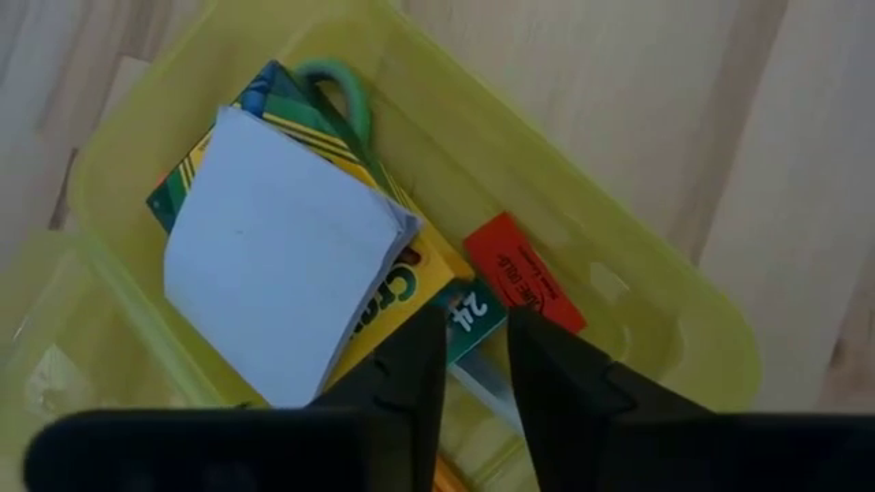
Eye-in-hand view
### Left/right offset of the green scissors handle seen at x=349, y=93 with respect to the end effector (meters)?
left: 0.046 meters

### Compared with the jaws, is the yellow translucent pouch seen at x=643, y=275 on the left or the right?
right

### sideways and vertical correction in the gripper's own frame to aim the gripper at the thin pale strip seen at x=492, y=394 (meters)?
right: 0.009 meters, down: 0.053 meters

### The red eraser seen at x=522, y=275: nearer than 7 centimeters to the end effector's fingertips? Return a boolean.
true

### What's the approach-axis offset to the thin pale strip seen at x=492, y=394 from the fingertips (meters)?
0.043 meters

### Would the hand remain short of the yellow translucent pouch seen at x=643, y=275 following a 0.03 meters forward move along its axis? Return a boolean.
true

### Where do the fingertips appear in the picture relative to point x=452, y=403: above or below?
above

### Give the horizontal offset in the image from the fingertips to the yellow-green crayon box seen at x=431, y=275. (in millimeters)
left: 13 millimeters

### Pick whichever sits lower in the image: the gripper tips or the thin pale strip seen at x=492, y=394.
the thin pale strip seen at x=492, y=394

